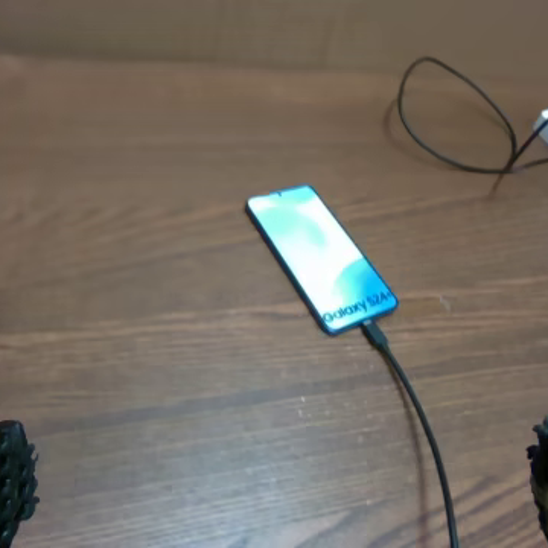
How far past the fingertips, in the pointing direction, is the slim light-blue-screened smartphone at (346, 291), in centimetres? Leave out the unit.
29.9
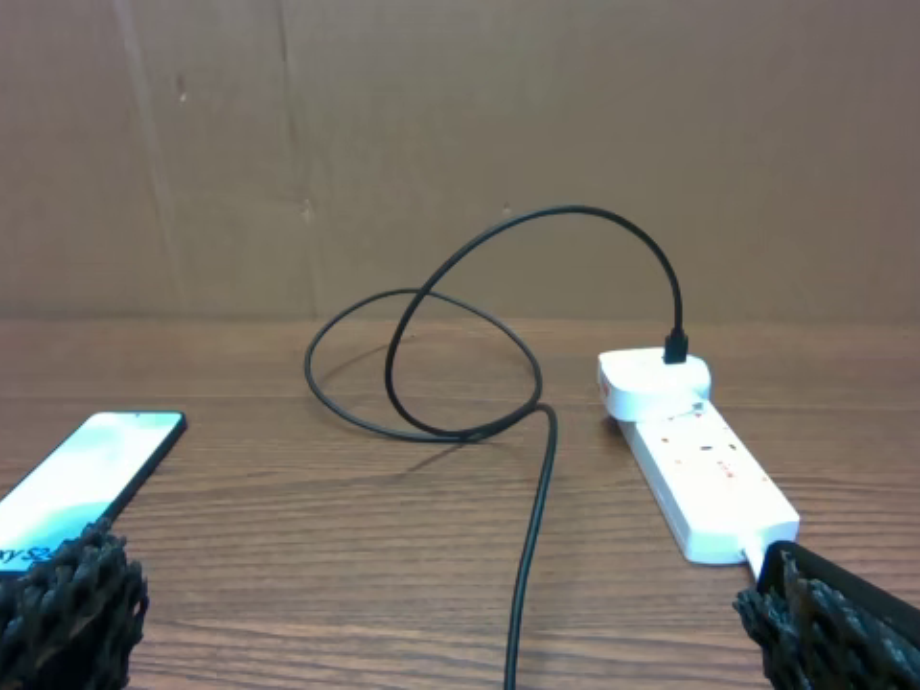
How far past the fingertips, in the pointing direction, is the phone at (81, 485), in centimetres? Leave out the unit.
24.3
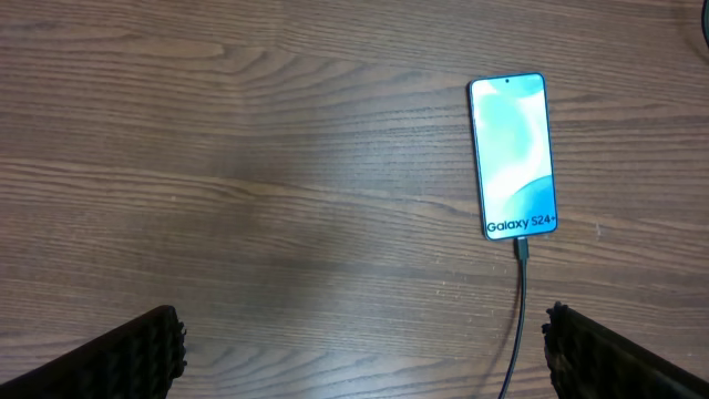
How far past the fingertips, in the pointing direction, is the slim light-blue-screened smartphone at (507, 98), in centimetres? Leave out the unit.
28.1
